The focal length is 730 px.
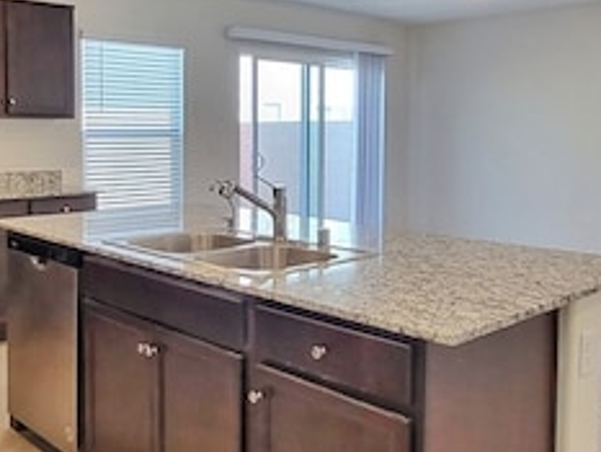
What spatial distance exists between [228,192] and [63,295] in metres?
0.74

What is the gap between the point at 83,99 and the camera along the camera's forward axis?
5.08m

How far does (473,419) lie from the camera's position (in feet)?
5.86

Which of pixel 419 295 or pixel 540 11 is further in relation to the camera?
pixel 540 11

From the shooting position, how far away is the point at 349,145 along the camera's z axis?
7.40 m

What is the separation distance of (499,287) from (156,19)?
421 cm

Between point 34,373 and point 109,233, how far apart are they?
715mm

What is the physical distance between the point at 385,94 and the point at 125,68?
3129 millimetres

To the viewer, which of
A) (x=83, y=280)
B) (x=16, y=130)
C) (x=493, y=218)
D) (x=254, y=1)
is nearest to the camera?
(x=83, y=280)

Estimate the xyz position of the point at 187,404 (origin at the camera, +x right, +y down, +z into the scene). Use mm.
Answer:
(-356, 537, 2260)

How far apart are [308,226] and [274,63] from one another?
3.80m

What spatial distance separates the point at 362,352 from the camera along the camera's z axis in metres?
1.75

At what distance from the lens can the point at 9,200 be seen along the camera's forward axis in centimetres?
430

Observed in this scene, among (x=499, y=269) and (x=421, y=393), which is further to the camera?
(x=499, y=269)

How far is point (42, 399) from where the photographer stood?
2.93 m

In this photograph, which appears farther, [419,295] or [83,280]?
[83,280]

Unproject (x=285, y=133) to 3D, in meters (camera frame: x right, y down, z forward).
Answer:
(-0.16, -0.86, 6.62)

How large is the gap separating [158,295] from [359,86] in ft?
17.8

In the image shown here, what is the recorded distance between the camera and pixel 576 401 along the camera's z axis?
2.11 m

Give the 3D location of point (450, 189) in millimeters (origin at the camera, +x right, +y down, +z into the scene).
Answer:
(1504, -397, 7671)

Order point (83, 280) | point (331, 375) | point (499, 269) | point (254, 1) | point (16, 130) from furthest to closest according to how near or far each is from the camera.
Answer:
point (254, 1), point (16, 130), point (83, 280), point (499, 269), point (331, 375)

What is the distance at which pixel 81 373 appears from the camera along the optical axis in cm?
271

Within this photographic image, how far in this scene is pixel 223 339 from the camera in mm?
2110
